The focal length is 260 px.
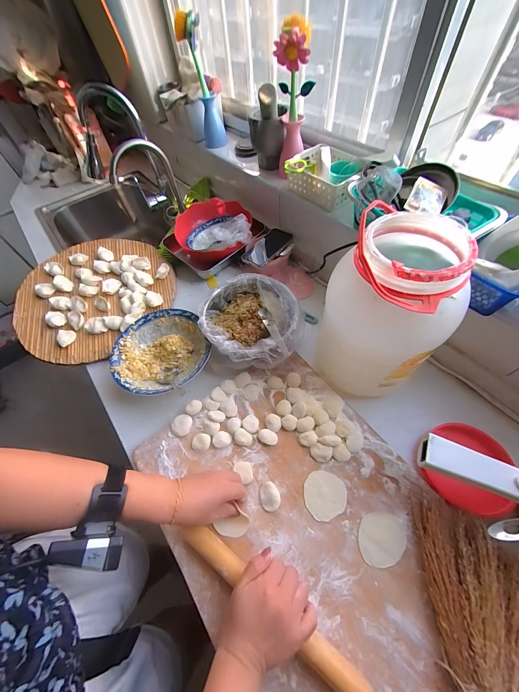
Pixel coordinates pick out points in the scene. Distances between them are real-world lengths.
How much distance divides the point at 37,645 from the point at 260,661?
0.229 metres

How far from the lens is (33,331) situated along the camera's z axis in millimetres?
642

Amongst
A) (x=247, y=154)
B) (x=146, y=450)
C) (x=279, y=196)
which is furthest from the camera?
(x=247, y=154)

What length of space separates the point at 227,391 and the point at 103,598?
1.080ft

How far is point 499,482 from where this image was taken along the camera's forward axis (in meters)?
0.331

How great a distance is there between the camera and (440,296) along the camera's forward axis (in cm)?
29.9

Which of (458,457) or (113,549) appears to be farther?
(458,457)

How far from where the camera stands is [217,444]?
0.458 meters

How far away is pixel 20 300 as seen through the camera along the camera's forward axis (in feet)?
2.225

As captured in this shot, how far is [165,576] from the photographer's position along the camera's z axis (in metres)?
0.902

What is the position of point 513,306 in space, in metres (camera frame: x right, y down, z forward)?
(0.420, -0.066, 0.430)

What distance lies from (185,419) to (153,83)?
118.4 cm

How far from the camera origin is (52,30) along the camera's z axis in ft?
2.890

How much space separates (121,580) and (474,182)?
90.6 centimetres

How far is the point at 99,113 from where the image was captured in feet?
3.606

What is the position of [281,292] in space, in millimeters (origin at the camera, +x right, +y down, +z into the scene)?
(48, -116, 565)

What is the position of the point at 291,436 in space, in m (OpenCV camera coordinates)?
(0.056, 0.162, 0.464)

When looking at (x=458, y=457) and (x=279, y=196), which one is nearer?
(x=458, y=457)

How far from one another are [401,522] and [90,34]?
1496 millimetres

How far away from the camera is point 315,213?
0.612m

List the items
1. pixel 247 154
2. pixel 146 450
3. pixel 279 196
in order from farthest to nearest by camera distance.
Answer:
pixel 247 154
pixel 279 196
pixel 146 450

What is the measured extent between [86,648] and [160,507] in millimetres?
130

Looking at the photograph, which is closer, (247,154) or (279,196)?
(279,196)
